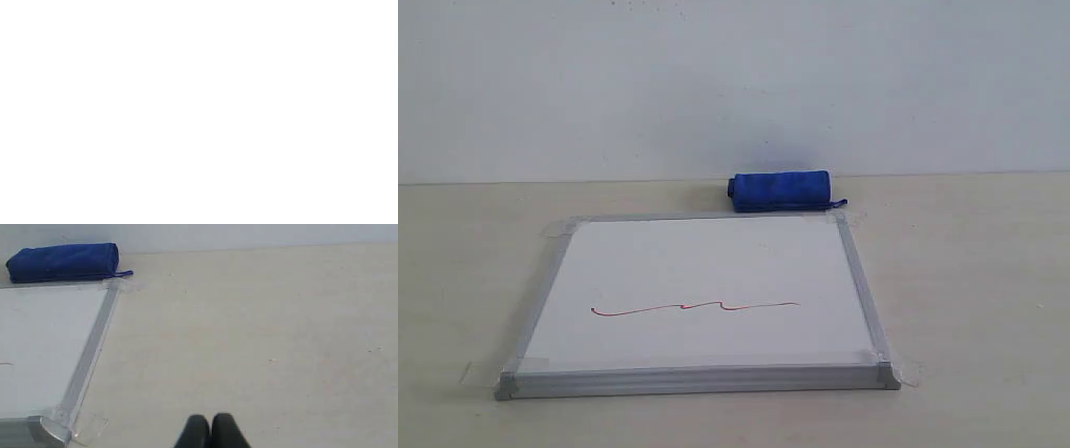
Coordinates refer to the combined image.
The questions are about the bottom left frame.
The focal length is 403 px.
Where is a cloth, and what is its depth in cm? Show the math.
Pixel: (63, 263)
Opposite edges: (6, 265), (118, 261)
Span in pixels = √((118 − 6)² + (265 − 261)²) = 112 px
Real span ≈ 15.5 cm
Depth = focal length × real span / span in pixels = 403 × 15.5 / 112 = 55.8 cm
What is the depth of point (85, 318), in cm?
50.6
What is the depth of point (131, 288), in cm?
56.8
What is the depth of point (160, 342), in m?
0.458
